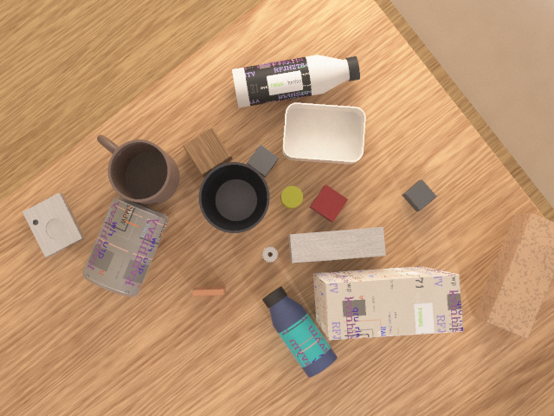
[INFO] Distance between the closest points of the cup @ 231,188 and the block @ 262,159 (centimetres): 1.1
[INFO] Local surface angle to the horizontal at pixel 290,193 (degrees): 0
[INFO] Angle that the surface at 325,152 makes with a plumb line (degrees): 90
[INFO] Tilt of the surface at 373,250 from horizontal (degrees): 0
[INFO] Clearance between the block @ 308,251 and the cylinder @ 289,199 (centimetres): 3.3
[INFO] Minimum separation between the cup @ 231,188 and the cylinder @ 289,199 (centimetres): 2.0
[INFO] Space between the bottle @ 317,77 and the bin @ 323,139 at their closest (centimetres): 0.7
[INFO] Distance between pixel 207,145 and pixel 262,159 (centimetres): 7.2
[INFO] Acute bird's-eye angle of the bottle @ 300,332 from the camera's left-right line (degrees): 55
